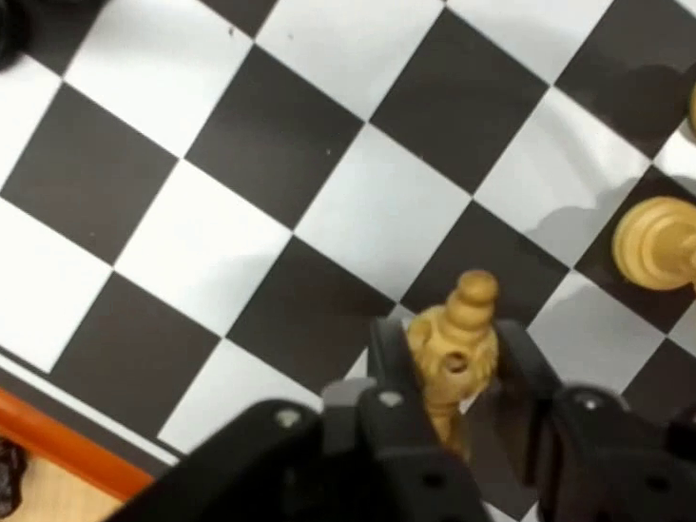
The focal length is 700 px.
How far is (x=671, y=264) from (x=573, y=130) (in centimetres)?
4.9

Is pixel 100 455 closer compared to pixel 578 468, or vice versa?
pixel 578 468

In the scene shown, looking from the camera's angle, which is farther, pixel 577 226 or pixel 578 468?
pixel 577 226

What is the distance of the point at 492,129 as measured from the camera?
212 mm

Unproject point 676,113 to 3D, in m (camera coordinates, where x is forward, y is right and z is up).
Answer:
(0.215, 0.098, 0.044)

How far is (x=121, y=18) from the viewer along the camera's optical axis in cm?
19.8

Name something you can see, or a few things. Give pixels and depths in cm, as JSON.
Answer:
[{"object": "chessboard", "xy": [278, 127], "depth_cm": 20.7}]

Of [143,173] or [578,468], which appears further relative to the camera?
[143,173]

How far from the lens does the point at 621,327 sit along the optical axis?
8.91 inches

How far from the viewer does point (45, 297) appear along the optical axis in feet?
0.690

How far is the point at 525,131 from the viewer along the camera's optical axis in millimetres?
213

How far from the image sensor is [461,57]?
0.208 meters

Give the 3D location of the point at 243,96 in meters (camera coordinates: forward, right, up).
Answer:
(0.205, -0.030, 0.048)

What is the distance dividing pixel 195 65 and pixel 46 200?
2.35 inches

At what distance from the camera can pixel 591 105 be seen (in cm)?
21.3

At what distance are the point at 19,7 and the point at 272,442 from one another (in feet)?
0.494

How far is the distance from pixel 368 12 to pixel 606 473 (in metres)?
0.149

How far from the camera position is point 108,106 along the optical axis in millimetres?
202
